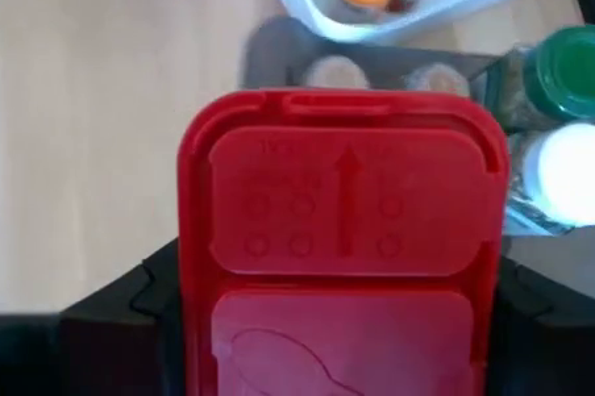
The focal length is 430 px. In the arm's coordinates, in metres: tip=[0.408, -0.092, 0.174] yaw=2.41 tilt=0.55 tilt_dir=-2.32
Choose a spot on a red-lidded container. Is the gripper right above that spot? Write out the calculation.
Red-lidded container: at (342, 183)
Going straight down, the gripper lands at: (319, 229)
Offset right in the picture: about -0.003 m
Offset up in the picture: about 0.006 m
Picture right, in the arm's axes = (cos(yaw), sin(yaw)) = (cos(2.41), sin(2.41)) = (-0.744, 0.668)
Picture up, in the arm's axes = (-sin(yaw), cos(yaw)) = (-0.668, -0.744)
Move = offset right * picture right + offset up * picture up = -0.003 * (-0.744, 0.668) + 0.006 * (-0.668, -0.744) = (-0.002, -0.006) m
Goal = tip + move = (0.408, -0.092) + (-0.002, -0.006) = (0.406, -0.098) m
Length of the move = sqrt((-0.002)^2 + (-0.006)^2) = 0.006 m
Lined up (within 0.02 m)? 0.006 < 0.02, so yes
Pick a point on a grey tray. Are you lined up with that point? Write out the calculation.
Grey tray: at (577, 258)
Going straight down, the gripper lands at: (319, 229)
Offset right in the picture: about 0.195 m
Offset up in the picture: about -0.014 m
Picture right, in the arm's axes = (cos(yaw), sin(yaw)) = (cos(2.41), sin(2.41)) = (-0.744, 0.668)
Picture up, in the arm's axes = (-sin(yaw), cos(yaw)) = (-0.668, -0.744)
Move = offset right * picture right + offset up * picture up = 0.195 * (-0.744, 0.668) + (-0.014) * (-0.668, -0.744) = (-0.136, 0.141) m
Goal = tip + move = (0.408, -0.092) + (-0.136, 0.141) = (0.272, 0.049) m
Length of the move = sqrt((-0.136)^2 + 0.141^2) = 0.196 m
Lined up (within 0.02 m)? 0.196 >= 0.02, so no
